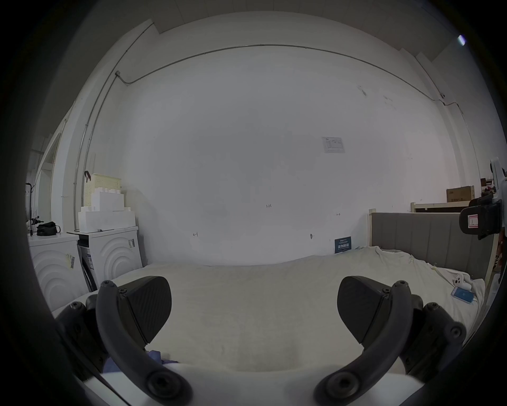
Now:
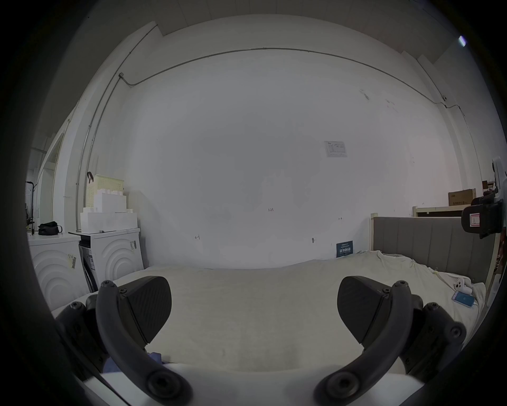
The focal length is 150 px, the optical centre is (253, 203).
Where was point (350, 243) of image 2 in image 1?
[348, 238]
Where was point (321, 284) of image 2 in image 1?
[320, 280]
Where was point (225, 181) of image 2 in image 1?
[223, 178]
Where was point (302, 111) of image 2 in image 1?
[299, 108]
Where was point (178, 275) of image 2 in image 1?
[176, 273]
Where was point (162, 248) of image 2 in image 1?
[160, 246]
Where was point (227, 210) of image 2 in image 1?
[225, 206]
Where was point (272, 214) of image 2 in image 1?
[270, 210]
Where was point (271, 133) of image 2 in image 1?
[268, 129]
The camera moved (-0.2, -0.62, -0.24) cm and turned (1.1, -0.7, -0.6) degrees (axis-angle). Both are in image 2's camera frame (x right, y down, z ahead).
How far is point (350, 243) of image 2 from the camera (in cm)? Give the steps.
Match in image 1: (348, 238)
Lens distortion: too large to triangulate
Depth ≈ 114.2 cm
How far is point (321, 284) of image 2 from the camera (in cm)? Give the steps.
Match in image 1: (320, 280)
Lens distortion: too large to triangulate
Depth ≈ 70.1 cm
